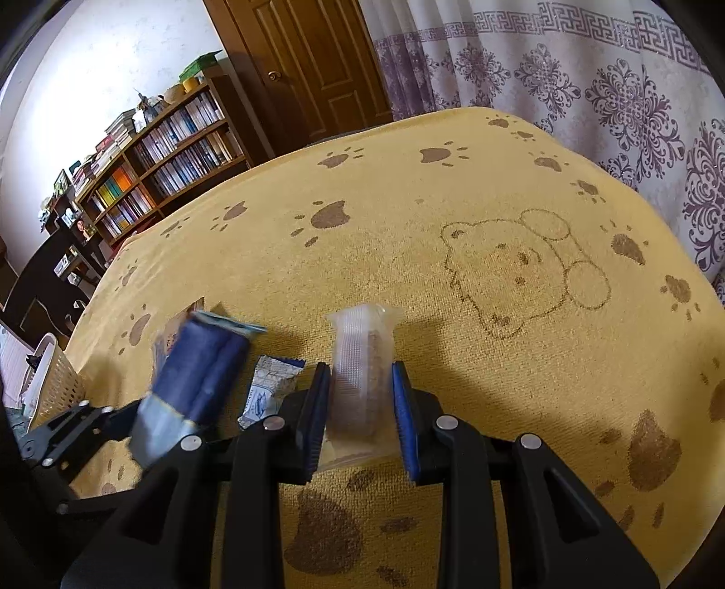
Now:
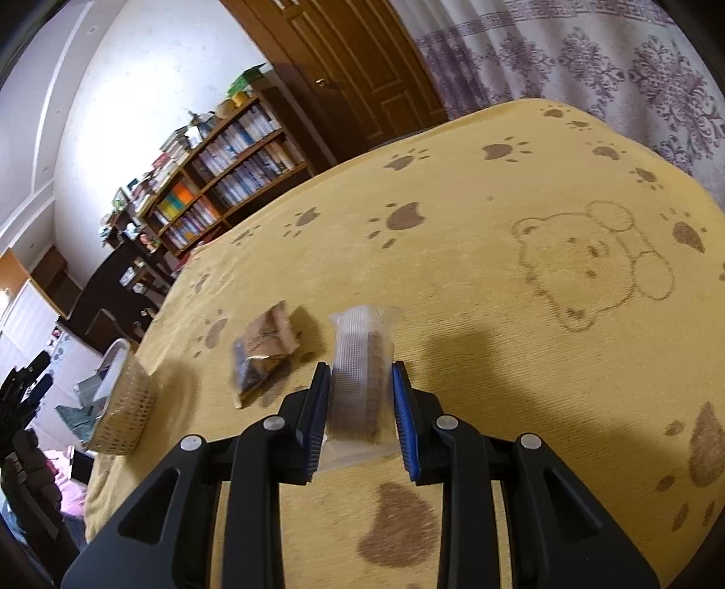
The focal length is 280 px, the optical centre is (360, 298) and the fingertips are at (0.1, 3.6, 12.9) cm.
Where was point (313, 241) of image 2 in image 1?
[239, 236]
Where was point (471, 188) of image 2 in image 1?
[402, 190]
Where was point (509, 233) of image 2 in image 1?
[437, 236]
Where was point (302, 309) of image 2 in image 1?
[220, 306]
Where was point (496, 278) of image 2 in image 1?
[419, 282]
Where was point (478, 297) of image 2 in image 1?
[398, 300]
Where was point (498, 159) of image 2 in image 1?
[433, 163]
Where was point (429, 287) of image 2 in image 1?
[348, 288]
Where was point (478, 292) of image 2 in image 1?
[399, 295]
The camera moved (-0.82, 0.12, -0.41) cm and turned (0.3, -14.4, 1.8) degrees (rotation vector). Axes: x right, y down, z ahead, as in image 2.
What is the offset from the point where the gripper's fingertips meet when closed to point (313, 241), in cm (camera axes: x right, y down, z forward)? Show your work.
In image 1: (239, 236)
Lens distortion: small
Corrected for the turn = (239, 236) rotated by (-0.3, 14.4, -1.8) degrees = (314, 244)
Disparity in y = 244 − 241 = 3 px, too small to triangulate
Depth by eye ≈ 31.0 cm
Right of the camera ≈ -5.4 cm
Down from the camera ≈ -6.5 cm
Offset = (right, down, depth) − fingertips = (-5.4, -6.5, 31.0) − (0.1, 3.6, 12.9) = (-5.5, -10.1, 18.1) cm
Between the fingers? no
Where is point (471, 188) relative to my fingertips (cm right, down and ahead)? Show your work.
In image 1: (402, 190)
Lens distortion: too large to triangulate
Depth by eye ≈ 22.8 cm
Right of the camera ≈ 10.1 cm
Down from the camera ≈ -10.1 cm
Offset = (right, down, depth) − fingertips = (10.1, -10.1, 22.8) − (0.1, 3.6, 12.9) = (10.0, -13.7, 9.9) cm
Between the fingers? no
